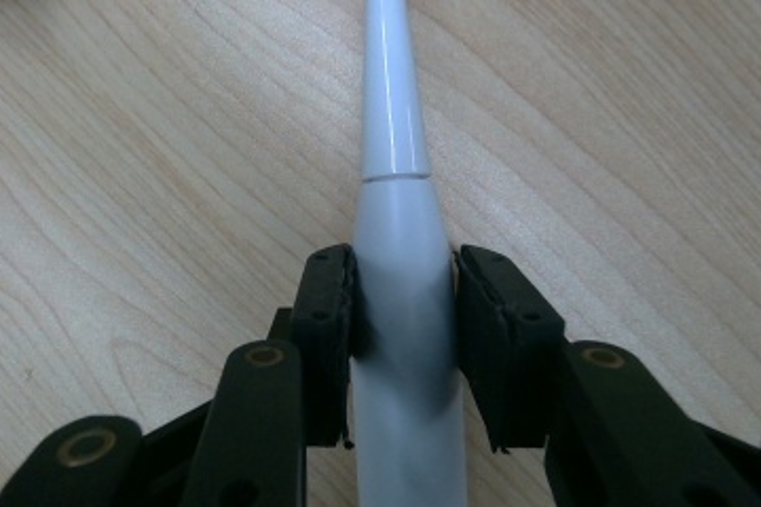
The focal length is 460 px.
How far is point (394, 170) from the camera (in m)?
0.09
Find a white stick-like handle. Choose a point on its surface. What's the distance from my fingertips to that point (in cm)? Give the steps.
Where the fingertips would meet: pixel (401, 280), depth ≈ 11.2 cm
White stick-like handle: pixel (406, 393), depth ≈ 8.6 cm
Ahead = object depth - fingertip depth = 8.6 - 11.2 = -2.6 cm
Right of the fingertips ≈ -0.1 cm
Down from the fingertips ≈ 2.0 cm
Distance = √(ahead² + right² + down²) = √((-2.6)² + (-0.1)² + 2.0²) = 3.3 cm
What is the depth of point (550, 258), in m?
0.11
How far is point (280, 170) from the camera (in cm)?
11.6
